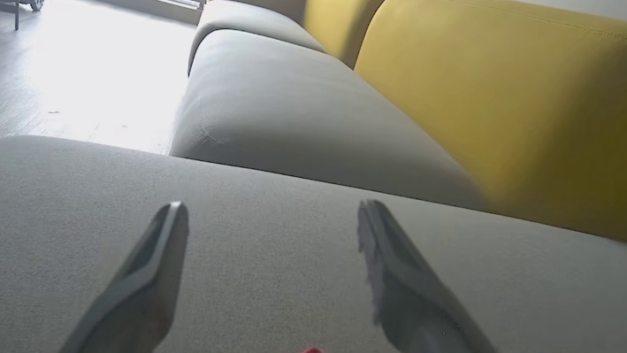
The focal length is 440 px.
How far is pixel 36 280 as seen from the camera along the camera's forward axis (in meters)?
0.27

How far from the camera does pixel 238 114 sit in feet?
2.38

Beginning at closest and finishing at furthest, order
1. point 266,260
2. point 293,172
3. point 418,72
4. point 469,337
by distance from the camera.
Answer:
1. point 469,337
2. point 266,260
3. point 293,172
4. point 418,72

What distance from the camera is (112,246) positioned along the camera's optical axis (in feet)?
1.03

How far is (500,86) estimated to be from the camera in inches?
34.94

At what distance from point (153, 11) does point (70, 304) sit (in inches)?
130.52

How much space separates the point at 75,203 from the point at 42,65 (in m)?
1.58

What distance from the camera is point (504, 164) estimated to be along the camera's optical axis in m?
0.84

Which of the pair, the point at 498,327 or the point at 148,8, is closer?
the point at 498,327

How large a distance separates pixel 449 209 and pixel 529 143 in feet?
1.09

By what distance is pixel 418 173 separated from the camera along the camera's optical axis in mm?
786

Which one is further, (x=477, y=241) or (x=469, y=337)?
(x=477, y=241)

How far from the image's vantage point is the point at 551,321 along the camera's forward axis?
1.298 ft

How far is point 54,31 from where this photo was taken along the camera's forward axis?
200.6cm

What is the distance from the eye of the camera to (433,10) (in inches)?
47.27

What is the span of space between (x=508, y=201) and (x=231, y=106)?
0.53 metres

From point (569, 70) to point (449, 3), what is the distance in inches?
19.03

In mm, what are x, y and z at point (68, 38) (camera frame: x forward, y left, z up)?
(1960, 1201, 676)

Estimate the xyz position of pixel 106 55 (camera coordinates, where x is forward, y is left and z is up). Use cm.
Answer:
(191.0, 97.4, 57.0)

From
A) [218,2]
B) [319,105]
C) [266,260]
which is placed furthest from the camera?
[218,2]

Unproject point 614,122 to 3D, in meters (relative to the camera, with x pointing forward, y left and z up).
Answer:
(0.741, -0.490, 0.089)

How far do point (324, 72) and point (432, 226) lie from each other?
785 millimetres
